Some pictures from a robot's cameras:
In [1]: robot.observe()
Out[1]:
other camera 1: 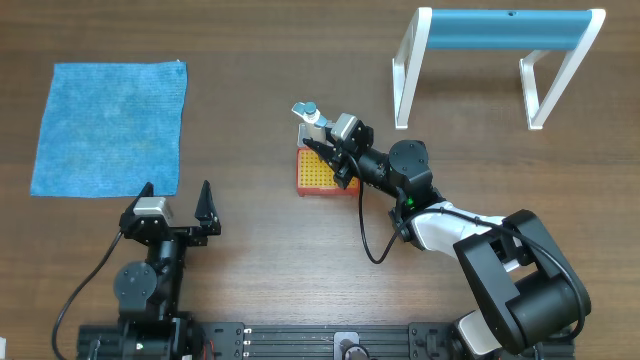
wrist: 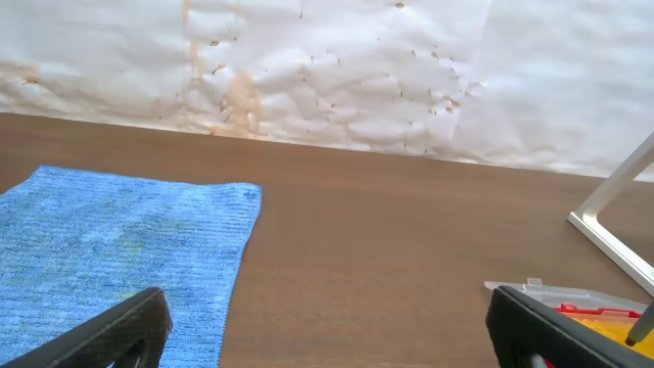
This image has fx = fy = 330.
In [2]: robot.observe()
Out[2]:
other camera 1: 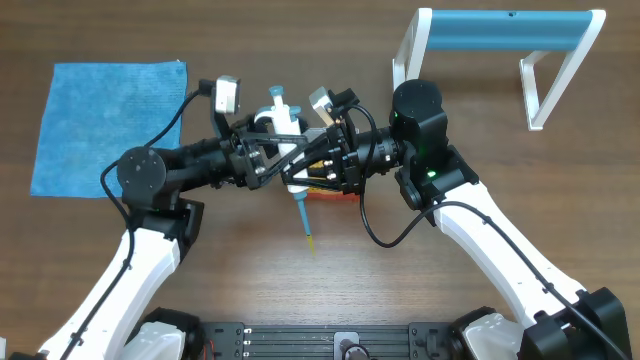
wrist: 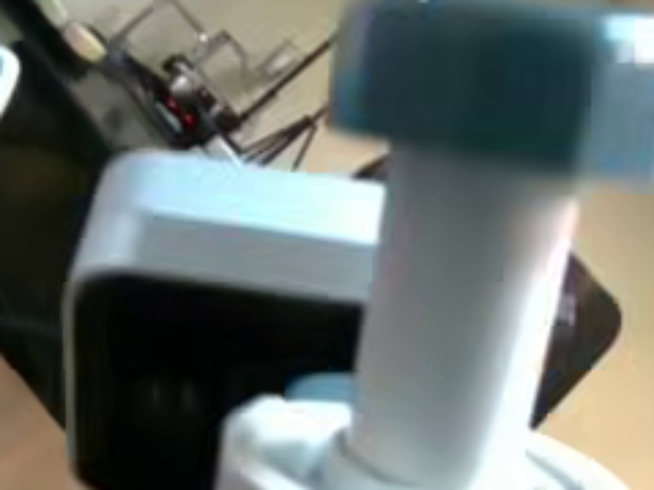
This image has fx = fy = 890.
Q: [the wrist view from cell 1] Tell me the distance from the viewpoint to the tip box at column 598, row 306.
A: The tip box at column 598, row 306 sits about 0.343 metres away.
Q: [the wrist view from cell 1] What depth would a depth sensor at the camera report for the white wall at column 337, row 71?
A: Somewhere near 0.565 metres.
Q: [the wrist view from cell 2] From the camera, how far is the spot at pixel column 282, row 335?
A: Maybe 0.117 metres.
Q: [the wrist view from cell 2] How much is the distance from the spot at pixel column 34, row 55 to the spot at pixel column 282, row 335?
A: About 1.198 metres.
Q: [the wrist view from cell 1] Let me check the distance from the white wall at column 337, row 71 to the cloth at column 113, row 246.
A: Estimated: 0.420 metres.
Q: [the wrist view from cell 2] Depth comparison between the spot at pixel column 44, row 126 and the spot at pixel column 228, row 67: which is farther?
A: That would be the spot at pixel column 228, row 67.
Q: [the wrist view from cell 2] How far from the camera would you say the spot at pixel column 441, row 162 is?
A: Roughly 0.065 metres from the viewpoint.
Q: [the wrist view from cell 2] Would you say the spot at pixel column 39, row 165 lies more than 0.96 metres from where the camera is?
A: yes
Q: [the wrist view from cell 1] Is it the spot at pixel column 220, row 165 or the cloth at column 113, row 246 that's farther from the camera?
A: The spot at pixel column 220, row 165 is further.
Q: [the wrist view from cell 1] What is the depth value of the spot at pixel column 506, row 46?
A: 0.551 metres from the camera.
